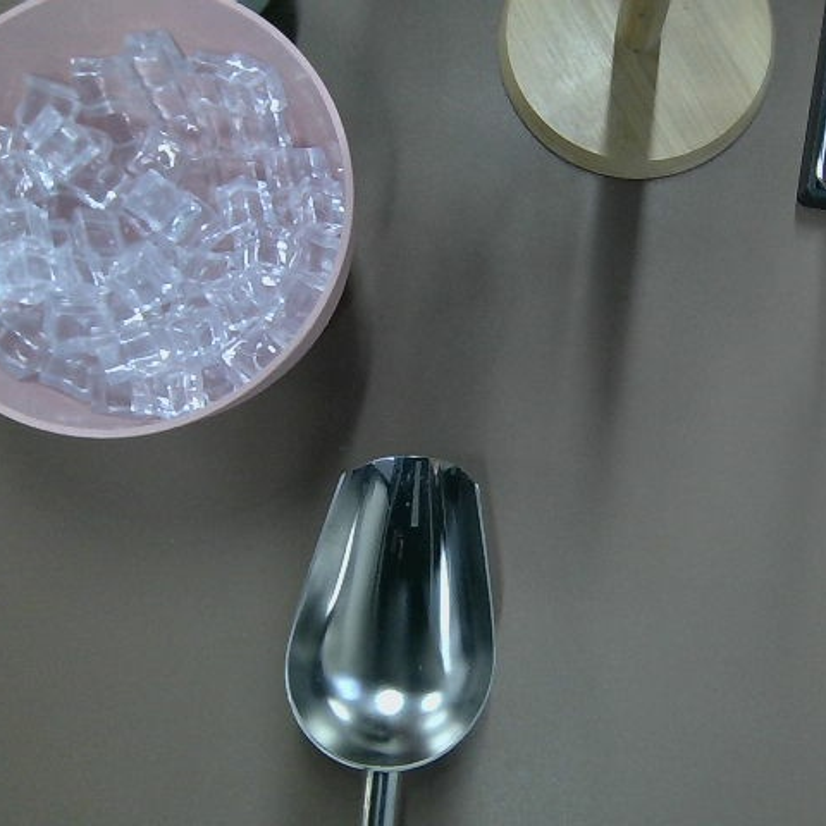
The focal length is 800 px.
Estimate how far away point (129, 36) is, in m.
0.37
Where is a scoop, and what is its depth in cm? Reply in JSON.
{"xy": [391, 632], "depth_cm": 38.2}
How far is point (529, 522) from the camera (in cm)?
41.6
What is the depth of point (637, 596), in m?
0.41
